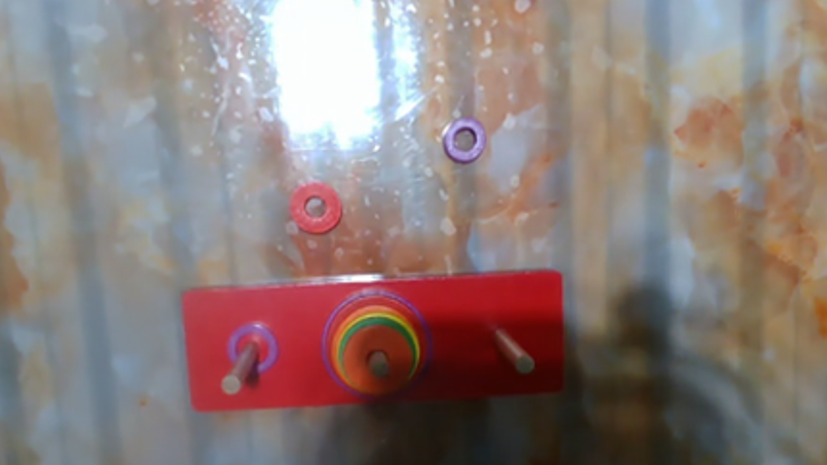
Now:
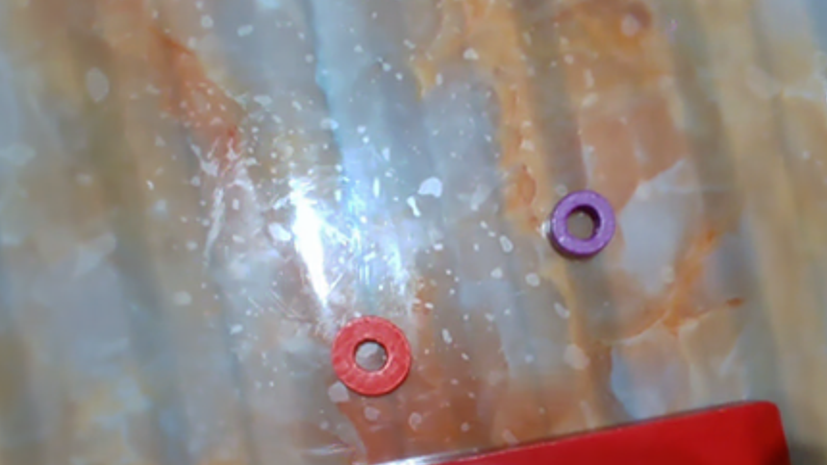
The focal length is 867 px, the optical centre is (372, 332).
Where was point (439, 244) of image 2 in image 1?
[370, 139]
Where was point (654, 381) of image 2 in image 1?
[494, 249]
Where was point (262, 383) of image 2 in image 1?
[243, 214]
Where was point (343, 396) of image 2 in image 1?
[294, 231]
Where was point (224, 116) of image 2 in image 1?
[237, 26]
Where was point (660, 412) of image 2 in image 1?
[493, 269]
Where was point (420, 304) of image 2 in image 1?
[352, 177]
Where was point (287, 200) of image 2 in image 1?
[272, 93]
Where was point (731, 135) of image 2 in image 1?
[575, 92]
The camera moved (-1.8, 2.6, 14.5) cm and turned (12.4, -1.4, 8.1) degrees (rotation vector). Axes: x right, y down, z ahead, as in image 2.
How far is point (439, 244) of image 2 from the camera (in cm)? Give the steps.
Match in image 1: (370, 139)
Lens distortion: small
Corrected for the turn = (370, 139) rotated by (-12.4, 1.4, -8.1) degrees = (378, 330)
Disparity in y = 330 − 244 = 86 px
Pixels from centre = 330 − 332 = -2 px
Depth = (focal length × move down − pixels from centre × move ahead) ÷ disparity = (867 × 2.6 − (-2) × 14.5) ÷ 86 = (2254.2 − (-29)) ÷ 86 = 2283.2 ÷ 86 = 26.5 cm
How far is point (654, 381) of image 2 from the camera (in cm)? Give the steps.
Match in image 1: (494, 249)
Lens distortion: small
Corrected for the turn = (494, 249) rotated by (-12.4, 1.4, -8.1) degrees = (516, 419)
Disparity in x = 516 − 654 = -138 px
Pixels from centre = 516 − 372 = 144 px
Depth = (focal length × move right − pixels from centre × move ahead) ÷ disparity = (867 × (-1.8) − 144 × 14.5) ÷ (-138) = (-1560.6 − 2088) ÷ (-138) = -3648.6 ÷ (-138) = 26.4 cm
